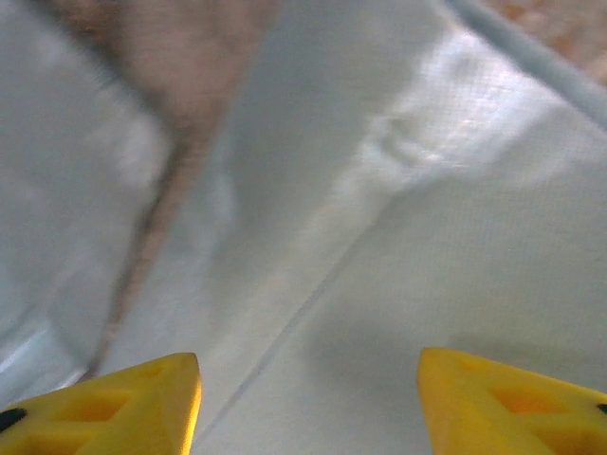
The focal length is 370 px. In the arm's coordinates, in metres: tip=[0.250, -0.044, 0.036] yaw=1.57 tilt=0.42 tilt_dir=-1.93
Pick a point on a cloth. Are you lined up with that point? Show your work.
Cloth: at (408, 285)
Where the gripper would land: (338, 320)
Error right in the image ~ 0.021 m
Error up in the image ~ 0.015 m
Image right, in the arm's axes = (cos(yaw), sin(yaw)) = (cos(1.57), sin(1.57)) = (0.001, 1.000)
Image up, in the arm's axes = (-sin(yaw), cos(yaw)) = (-1.000, 0.001)
Move = error right * image right + error up * image up = 0.021 * (0.001, 1.000) + 0.015 * (-1.000, 0.001) = (-0.015, 0.021) m
Goal = tip + move = (0.250, -0.044) + (-0.015, 0.021) = (0.235, -0.023) m
Distance to move = sqrt((-0.015)**2 + 0.021**2) = 0.026 m
Lined up (within 0.02 m)? 0.026 >= 0.02, so no
